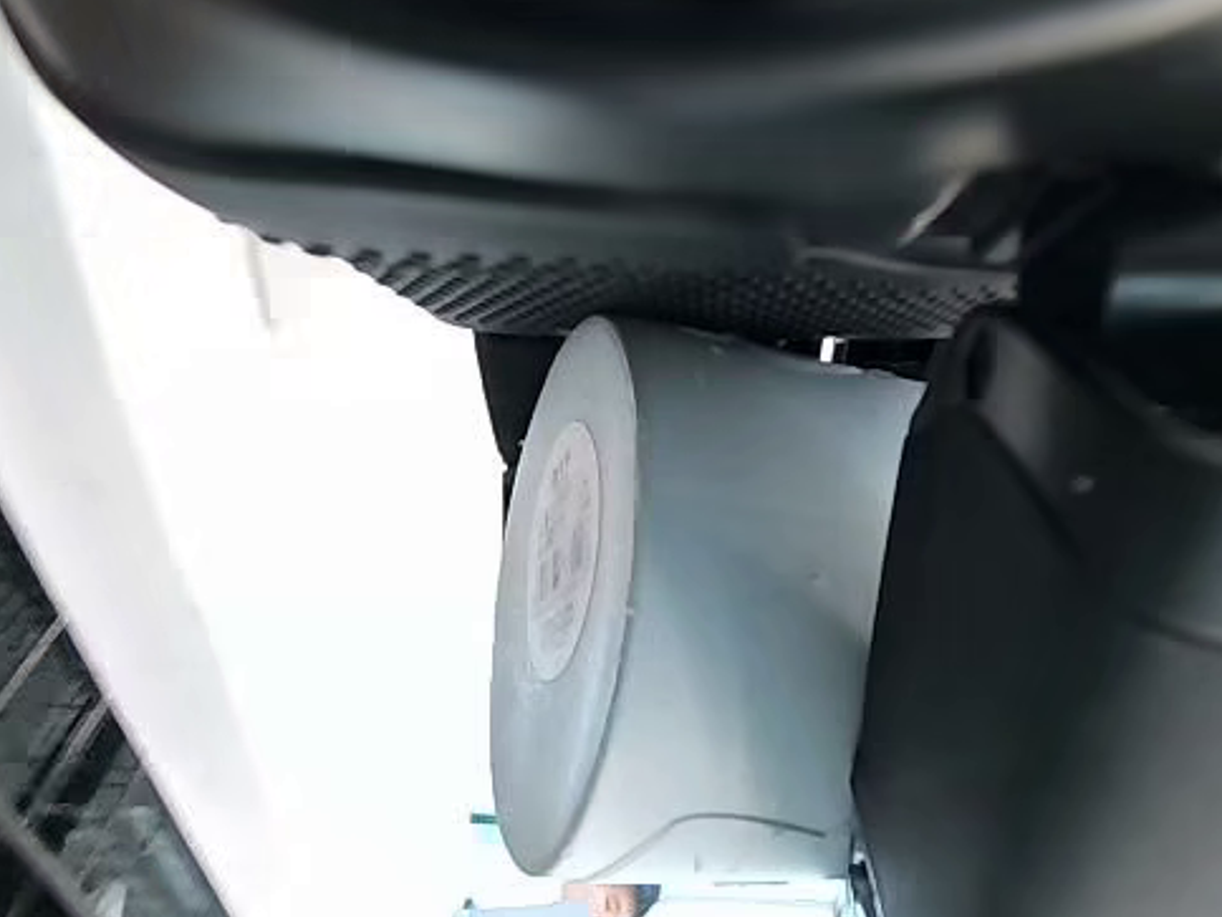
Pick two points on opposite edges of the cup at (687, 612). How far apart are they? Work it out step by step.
Physical span ≈ 5.5 cm
Edge pixels: (647, 856), (732, 342)
Span in pixels = √((732 − 647)² + (856 − 342)²) = 521 px
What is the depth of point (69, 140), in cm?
15.5
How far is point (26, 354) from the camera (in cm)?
16.8
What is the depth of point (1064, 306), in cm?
5.0
